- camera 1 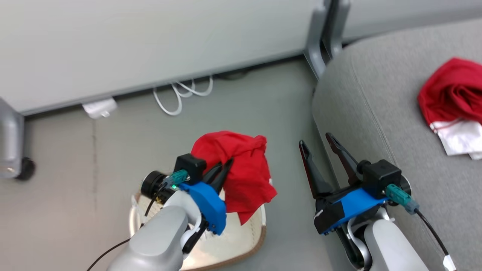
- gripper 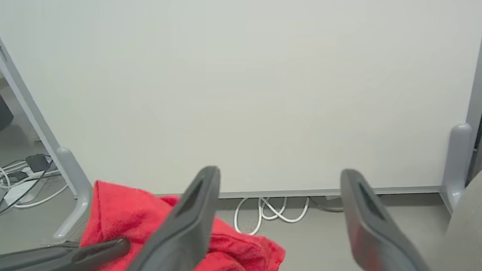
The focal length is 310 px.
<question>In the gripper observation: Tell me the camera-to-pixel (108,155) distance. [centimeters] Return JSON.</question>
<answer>{"value_cm": 82.8}</answer>
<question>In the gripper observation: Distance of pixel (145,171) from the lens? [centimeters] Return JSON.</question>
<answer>{"value_cm": 82.6}</answer>
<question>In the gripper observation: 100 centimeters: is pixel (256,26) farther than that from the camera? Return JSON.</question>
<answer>{"value": false}</answer>
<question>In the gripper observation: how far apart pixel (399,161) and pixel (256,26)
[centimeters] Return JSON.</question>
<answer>{"value_cm": 41.5}</answer>
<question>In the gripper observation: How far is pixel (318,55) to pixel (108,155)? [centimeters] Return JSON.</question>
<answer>{"value_cm": 57.9}</answer>
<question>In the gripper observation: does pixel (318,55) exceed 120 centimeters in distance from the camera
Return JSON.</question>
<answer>{"value": false}</answer>
